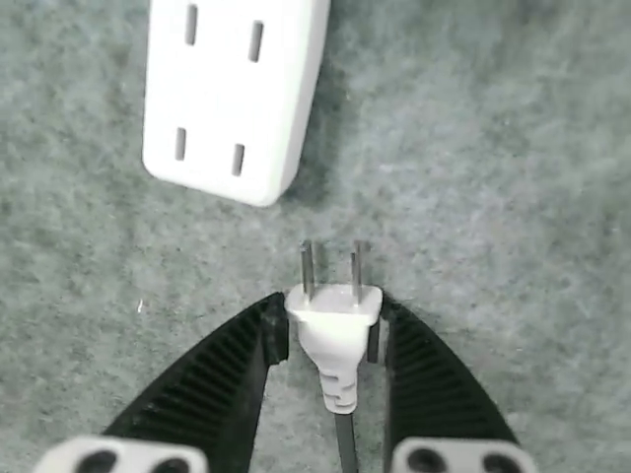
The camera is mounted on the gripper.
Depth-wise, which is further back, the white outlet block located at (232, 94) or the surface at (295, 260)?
surface at (295, 260)

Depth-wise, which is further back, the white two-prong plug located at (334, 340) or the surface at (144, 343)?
surface at (144, 343)

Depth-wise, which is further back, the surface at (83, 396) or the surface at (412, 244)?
surface at (83, 396)

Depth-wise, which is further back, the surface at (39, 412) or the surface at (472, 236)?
surface at (39, 412)

